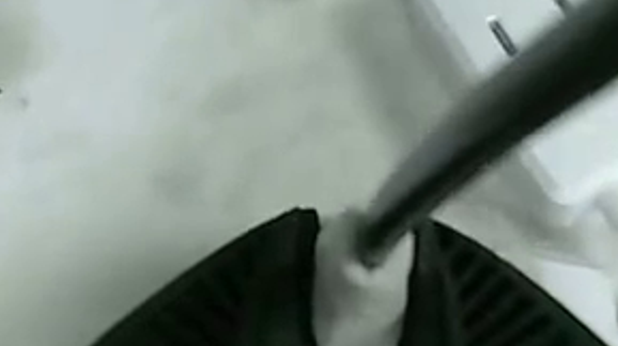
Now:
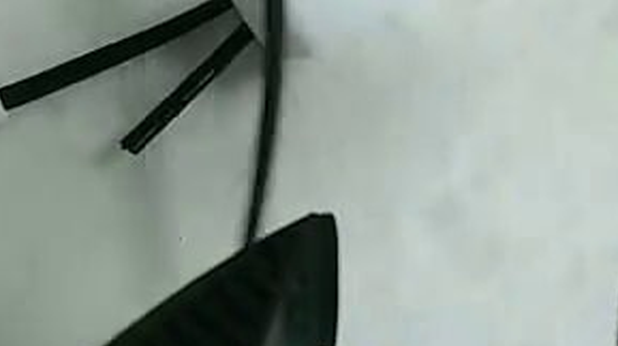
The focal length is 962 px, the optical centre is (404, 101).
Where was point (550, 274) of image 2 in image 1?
out of view
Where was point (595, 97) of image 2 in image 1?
out of view
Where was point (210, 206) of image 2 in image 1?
out of view
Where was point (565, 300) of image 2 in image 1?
out of view
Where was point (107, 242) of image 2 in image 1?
out of view
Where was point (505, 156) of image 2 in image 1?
out of view
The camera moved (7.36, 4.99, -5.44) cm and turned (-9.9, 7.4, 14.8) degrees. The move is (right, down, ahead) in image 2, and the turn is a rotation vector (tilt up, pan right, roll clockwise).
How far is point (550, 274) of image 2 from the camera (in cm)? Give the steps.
Same point in image 1: out of view, so can't triangulate
Estimated depth ~ 20.4 cm
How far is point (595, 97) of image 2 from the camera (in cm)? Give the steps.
Same point in image 1: out of view, so can't triangulate
Estimated depth ~ 21.3 cm
